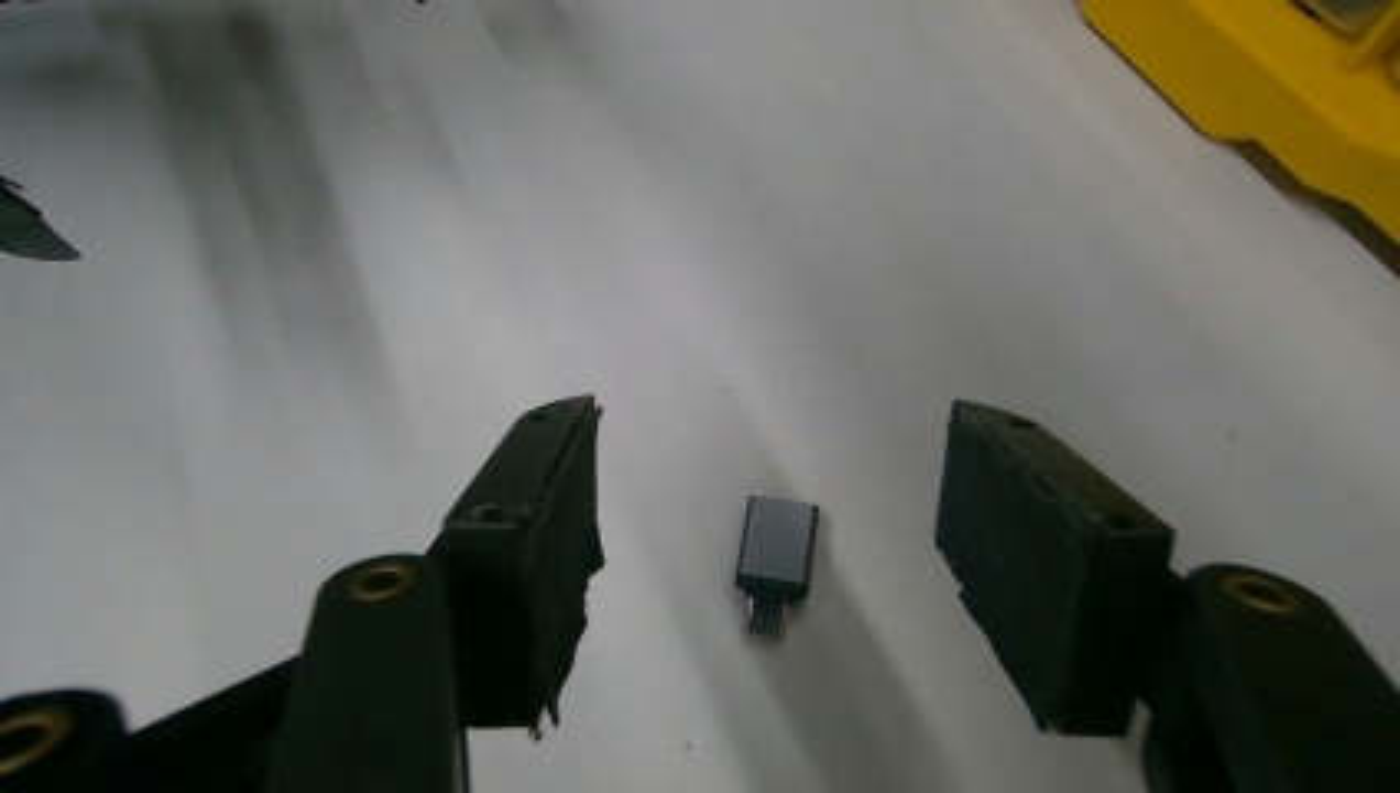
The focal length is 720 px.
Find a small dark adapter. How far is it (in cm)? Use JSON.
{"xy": [780, 520], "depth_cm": 14.3}
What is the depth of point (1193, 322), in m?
0.158
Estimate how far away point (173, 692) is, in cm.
15.1
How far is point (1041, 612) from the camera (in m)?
0.077
